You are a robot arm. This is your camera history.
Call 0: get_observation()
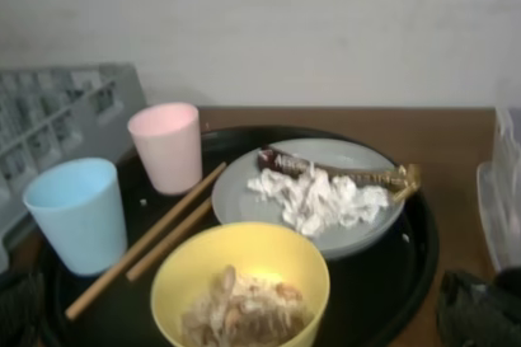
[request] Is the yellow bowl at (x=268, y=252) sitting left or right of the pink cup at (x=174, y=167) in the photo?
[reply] right
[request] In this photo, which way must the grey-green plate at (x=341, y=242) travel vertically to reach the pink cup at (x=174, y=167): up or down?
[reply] up
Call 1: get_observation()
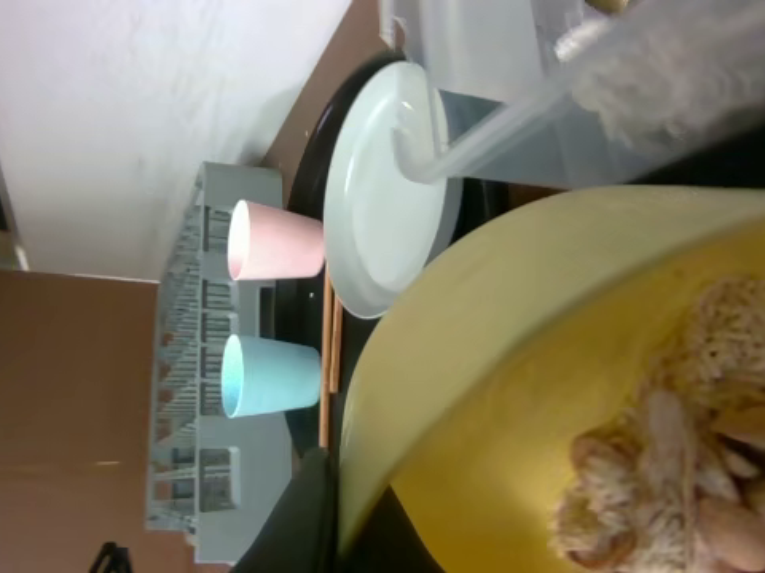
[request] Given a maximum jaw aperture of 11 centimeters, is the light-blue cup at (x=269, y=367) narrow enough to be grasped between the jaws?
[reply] Yep.
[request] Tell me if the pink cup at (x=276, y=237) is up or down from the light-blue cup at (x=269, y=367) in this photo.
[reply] up
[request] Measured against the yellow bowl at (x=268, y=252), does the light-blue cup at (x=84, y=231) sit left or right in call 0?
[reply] left
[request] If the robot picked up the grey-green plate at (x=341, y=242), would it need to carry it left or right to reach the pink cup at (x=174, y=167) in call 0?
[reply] left
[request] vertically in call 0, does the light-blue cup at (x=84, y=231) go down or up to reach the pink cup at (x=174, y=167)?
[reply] up
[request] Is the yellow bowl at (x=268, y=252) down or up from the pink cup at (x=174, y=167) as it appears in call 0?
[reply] down
